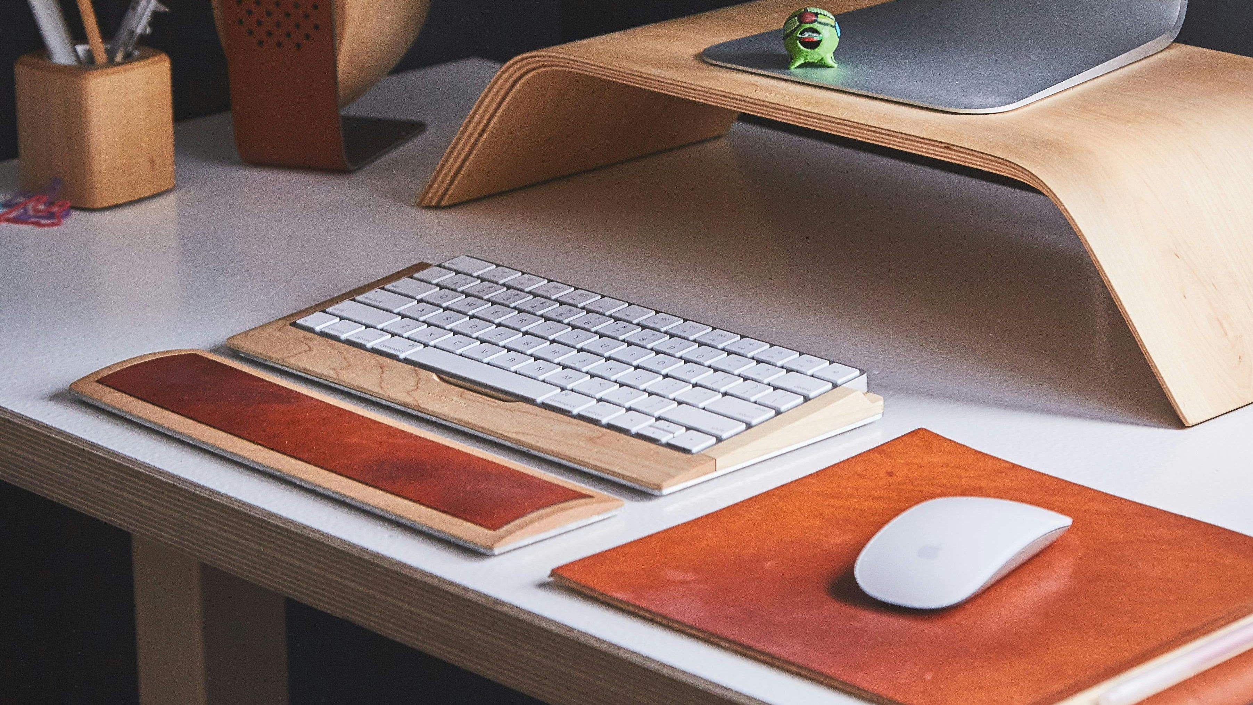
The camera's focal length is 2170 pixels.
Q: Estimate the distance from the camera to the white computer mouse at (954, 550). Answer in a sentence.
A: The distance from the camera to the white computer mouse at (954, 550) is 91 cm.
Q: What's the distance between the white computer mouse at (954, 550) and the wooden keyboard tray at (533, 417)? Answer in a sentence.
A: A straight line from the white computer mouse at (954, 550) to the wooden keyboard tray at (533, 417) would be 25 cm long.
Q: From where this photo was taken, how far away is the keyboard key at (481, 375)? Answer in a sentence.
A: In this image, the depth of the keyboard key at (481, 375) is roughly 111 cm.
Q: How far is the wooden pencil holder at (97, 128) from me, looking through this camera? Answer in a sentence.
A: The depth of the wooden pencil holder at (97, 128) is 139 cm.
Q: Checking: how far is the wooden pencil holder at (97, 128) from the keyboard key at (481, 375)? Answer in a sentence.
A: The segment joining the wooden pencil holder at (97, 128) and the keyboard key at (481, 375) has a length of 42 cm.
